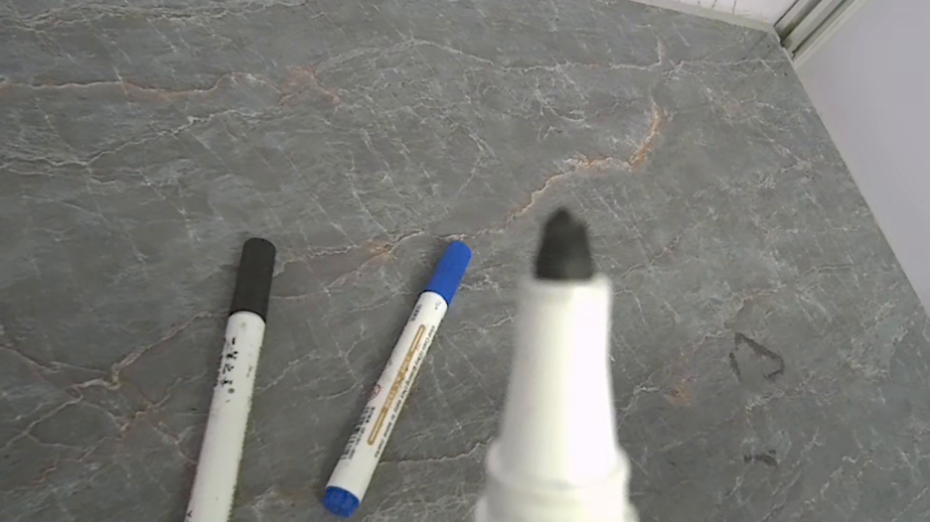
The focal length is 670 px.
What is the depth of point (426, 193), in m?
0.35
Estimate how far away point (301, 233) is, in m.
0.30
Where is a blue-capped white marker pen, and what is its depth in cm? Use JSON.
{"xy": [362, 456], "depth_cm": 26.0}
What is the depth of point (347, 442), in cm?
27.3
